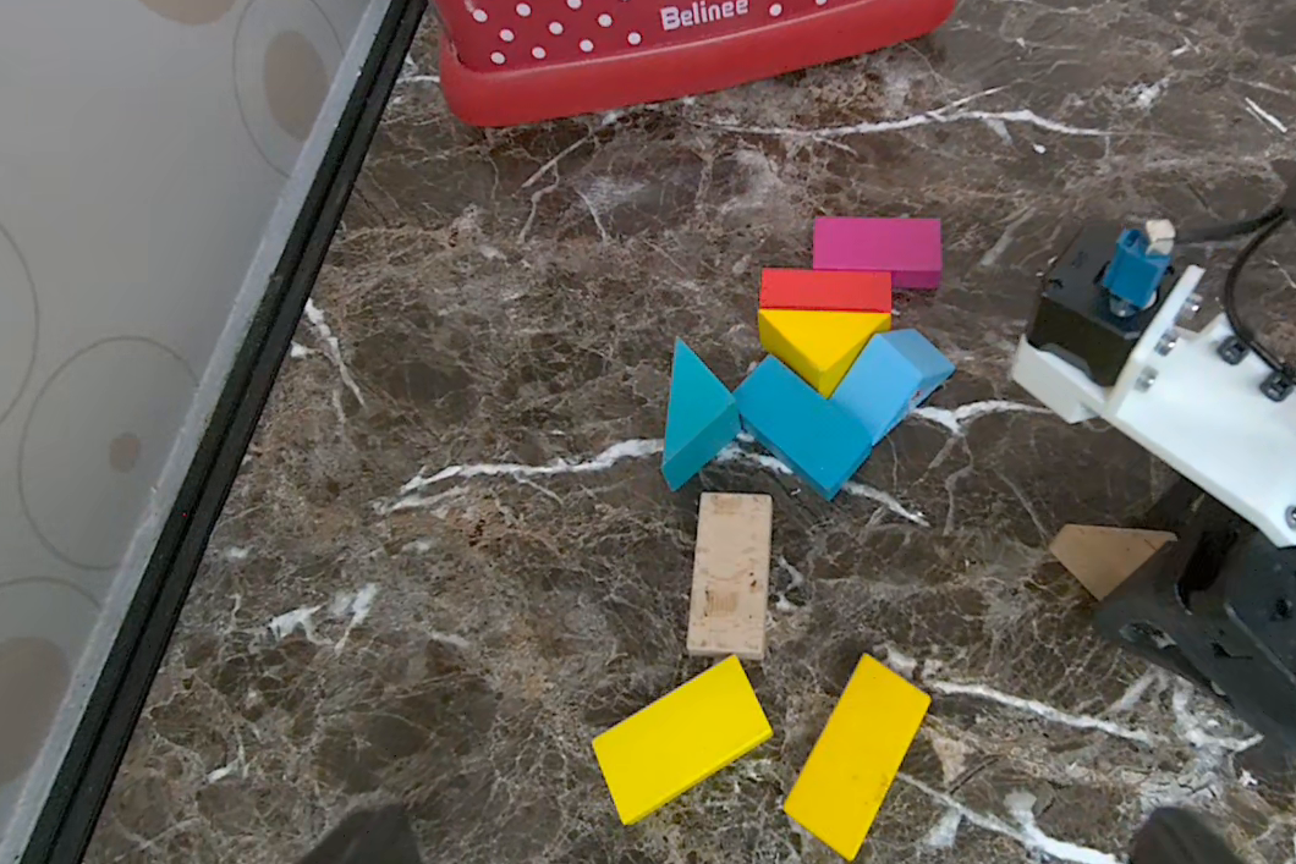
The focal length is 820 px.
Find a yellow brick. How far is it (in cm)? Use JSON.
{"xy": [696, 728], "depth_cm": 30.0}
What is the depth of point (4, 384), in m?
0.337
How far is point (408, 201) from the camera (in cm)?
43.1
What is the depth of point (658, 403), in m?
0.374
